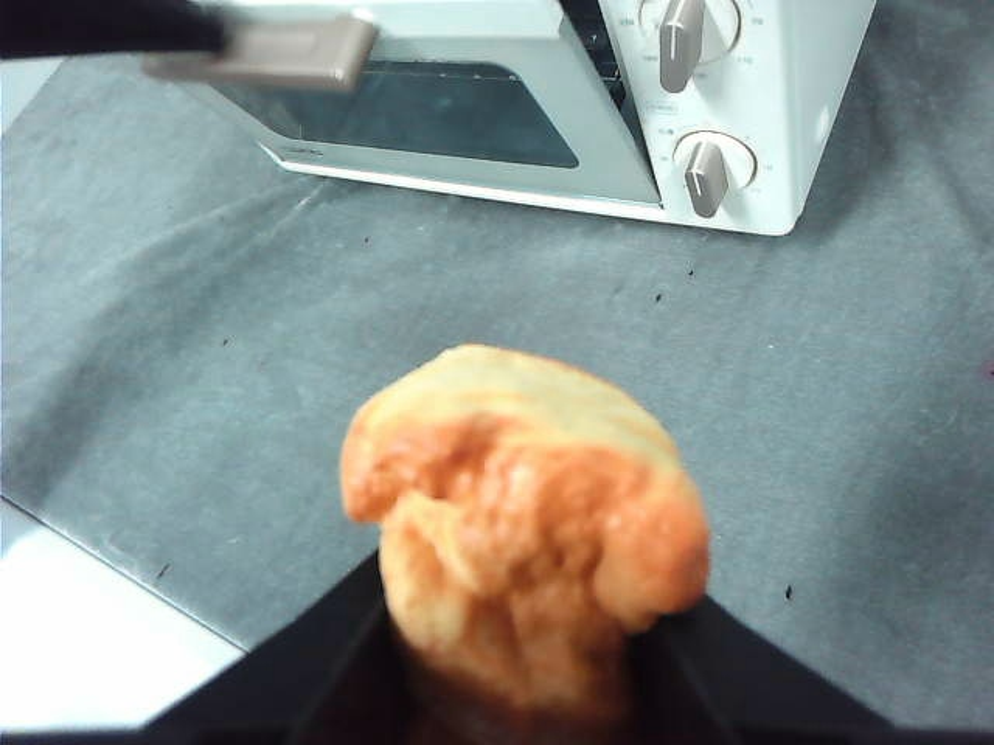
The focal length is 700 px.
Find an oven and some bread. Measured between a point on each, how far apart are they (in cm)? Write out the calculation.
Oven: at (747, 142), depth ~ 29.3 cm
Bread: at (521, 505), depth ~ 7.5 cm
Offset across the image ~ 14.7 cm
Depth offset = 29.3 - 7.5 = 21.8 cm
Distance = sqrt(offset across the image**2 + depth offset**2) = sqrt(14.7**2 + 21.8**2) = 26.3 cm
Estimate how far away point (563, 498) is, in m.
0.08
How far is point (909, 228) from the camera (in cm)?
34.7
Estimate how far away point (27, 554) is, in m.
0.47
